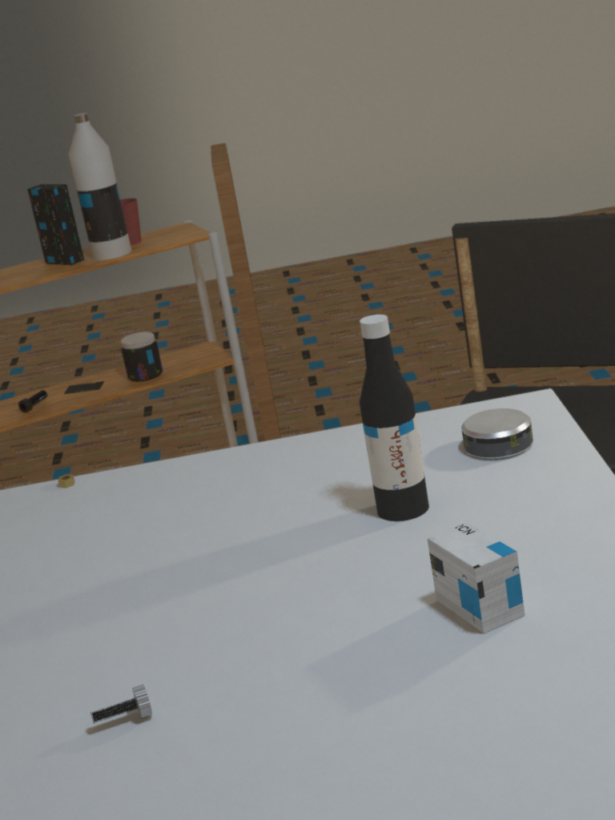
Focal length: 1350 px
the box at <476, 576> vs the can at <497, 434> nearer camera:
The box
the bolt at <126, 706> to the can at <497, 434> dist:
2.0 feet
depth of the nut at <66, 480>:
5.8 feet
distance camera to the surface at <504, 456>:
5.3 feet
farther item, the surface at <39, 512> vs the surface at <490, 565>:
The surface at <39, 512>
